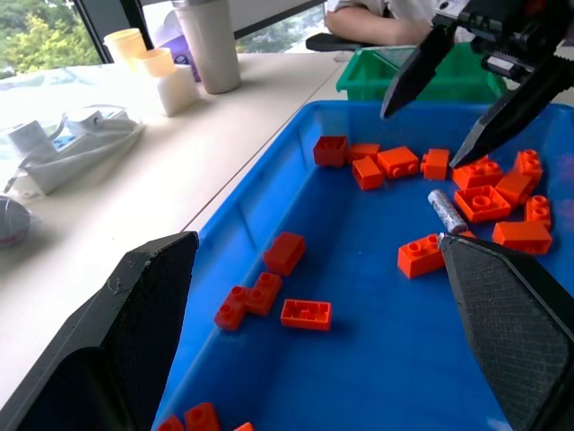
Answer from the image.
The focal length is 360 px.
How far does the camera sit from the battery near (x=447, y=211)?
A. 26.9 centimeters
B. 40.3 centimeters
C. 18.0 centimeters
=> A
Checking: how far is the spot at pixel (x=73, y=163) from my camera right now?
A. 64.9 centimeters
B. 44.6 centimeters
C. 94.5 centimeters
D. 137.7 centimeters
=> B
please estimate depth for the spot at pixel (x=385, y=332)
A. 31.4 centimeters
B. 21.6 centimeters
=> B
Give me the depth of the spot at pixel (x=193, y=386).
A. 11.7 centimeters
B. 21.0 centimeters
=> B
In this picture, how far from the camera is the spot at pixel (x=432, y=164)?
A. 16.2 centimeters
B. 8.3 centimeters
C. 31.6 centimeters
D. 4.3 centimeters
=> C
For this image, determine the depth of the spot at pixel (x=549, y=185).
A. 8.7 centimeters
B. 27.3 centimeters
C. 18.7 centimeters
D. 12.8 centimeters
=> B
